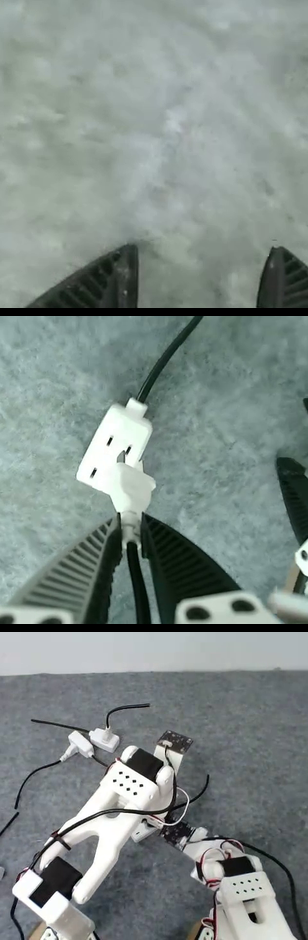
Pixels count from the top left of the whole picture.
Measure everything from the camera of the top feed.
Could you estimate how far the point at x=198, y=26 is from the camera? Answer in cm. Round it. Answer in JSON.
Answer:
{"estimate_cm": 11}
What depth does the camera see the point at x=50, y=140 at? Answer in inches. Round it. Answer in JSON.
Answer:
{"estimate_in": 4}
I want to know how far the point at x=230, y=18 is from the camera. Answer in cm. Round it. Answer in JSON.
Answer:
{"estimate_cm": 11}
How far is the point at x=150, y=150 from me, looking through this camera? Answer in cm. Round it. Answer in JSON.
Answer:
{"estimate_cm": 12}
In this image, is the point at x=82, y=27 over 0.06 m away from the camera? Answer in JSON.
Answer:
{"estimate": true}
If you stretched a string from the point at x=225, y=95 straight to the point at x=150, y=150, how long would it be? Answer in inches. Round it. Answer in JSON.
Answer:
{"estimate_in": 1}
